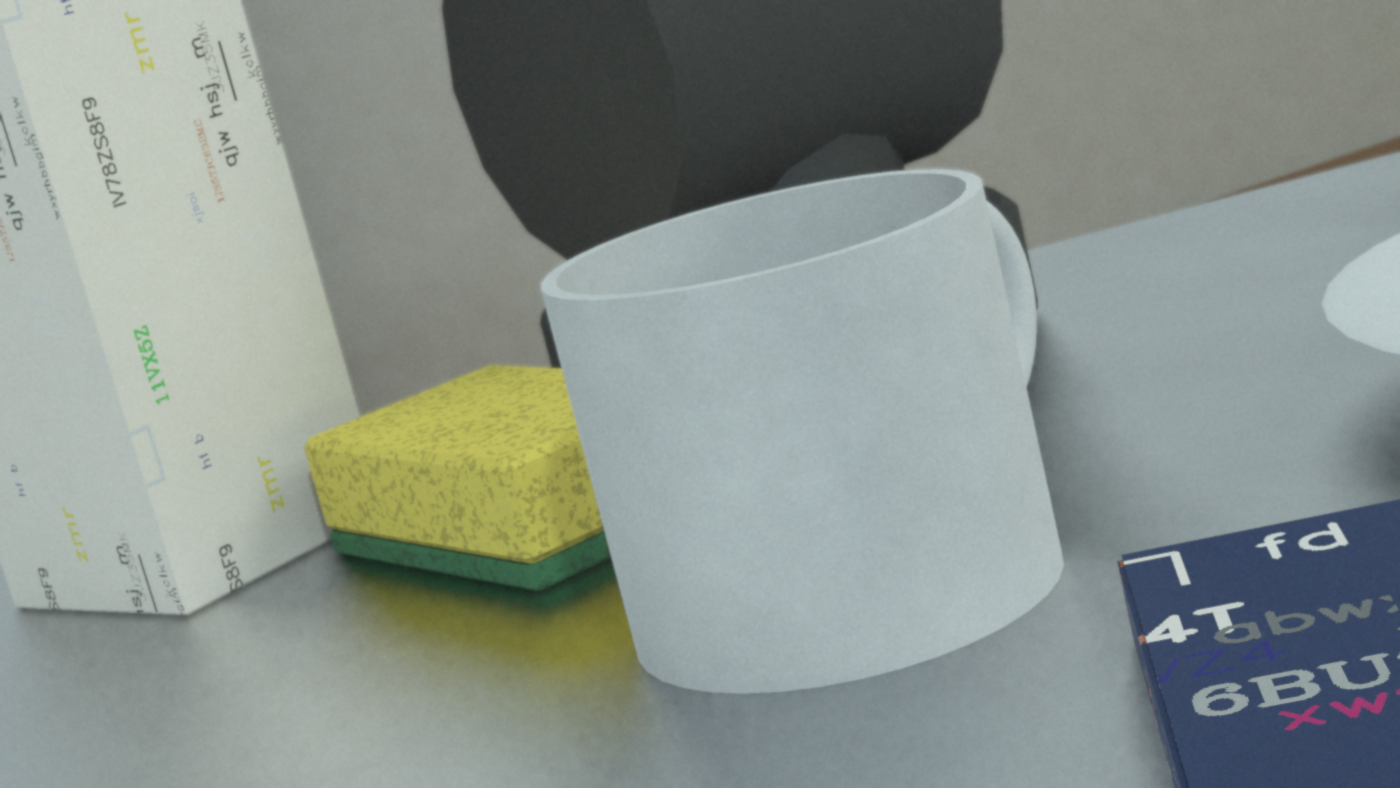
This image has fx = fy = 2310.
depth to the mug seen at (812, 429) (inches)	15.9
camera range to the sponge seen at (466, 481) (inches)	20.4
camera depth of the spot at pixel (867, 189) (inches)	18.5
the spot at pixel (282, 319) observed depth (inches)	23.0
sensor-to-spot at pixel (470, 441) distance (inches)	20.9
